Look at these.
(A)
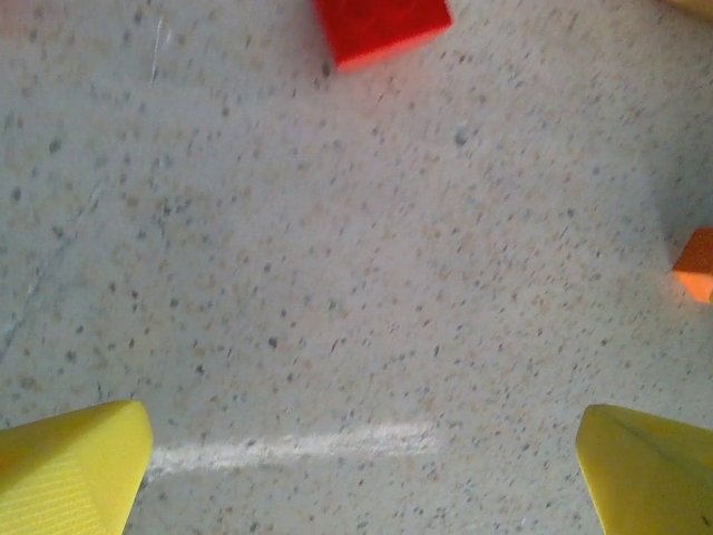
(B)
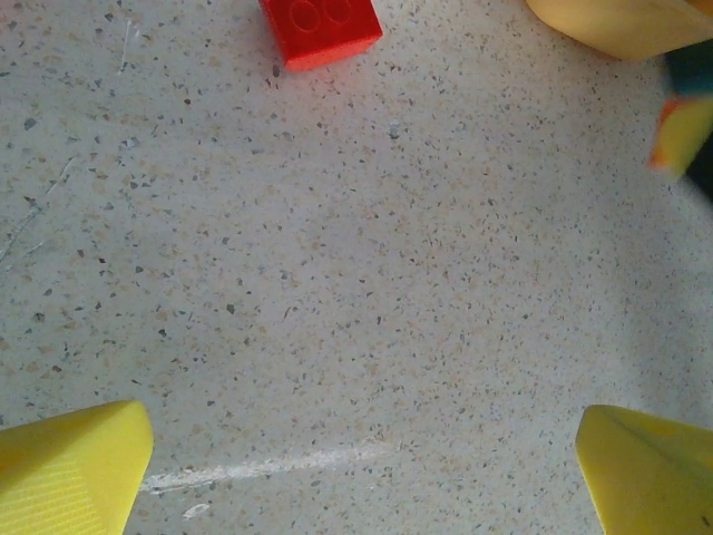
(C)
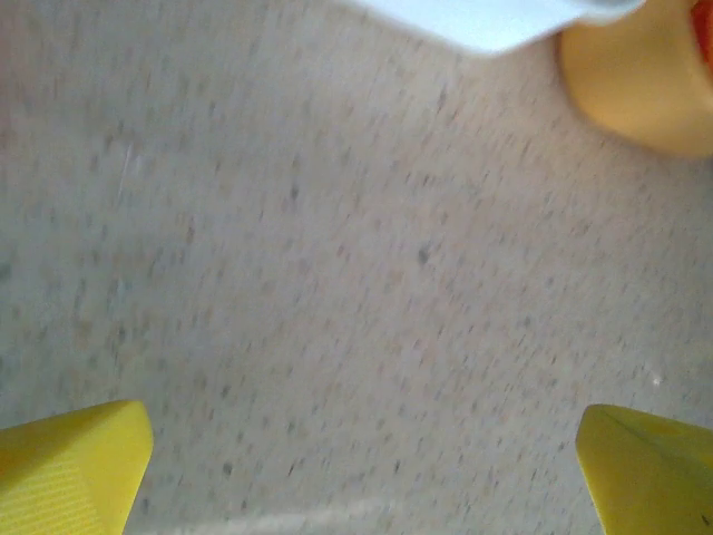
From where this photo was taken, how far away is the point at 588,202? 241 mm
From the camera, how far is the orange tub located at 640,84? 193 mm
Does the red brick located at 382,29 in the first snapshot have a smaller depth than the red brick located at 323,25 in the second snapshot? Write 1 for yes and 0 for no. 1
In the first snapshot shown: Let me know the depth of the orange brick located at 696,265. 237 mm
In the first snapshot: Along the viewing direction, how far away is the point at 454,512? 205 mm
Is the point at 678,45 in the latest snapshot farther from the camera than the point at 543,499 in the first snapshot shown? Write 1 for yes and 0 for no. 0
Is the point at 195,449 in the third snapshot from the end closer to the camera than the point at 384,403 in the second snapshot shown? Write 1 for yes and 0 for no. 1
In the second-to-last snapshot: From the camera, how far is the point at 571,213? 282 mm
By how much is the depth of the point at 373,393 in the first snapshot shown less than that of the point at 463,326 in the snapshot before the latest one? 58 mm
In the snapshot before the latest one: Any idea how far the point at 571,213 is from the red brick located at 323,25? 198 mm
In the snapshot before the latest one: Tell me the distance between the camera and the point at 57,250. 154 mm
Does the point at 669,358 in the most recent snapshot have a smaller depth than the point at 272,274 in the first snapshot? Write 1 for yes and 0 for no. 0
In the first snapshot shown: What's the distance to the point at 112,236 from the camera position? 143 mm
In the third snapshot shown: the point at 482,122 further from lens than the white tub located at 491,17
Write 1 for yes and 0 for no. 1
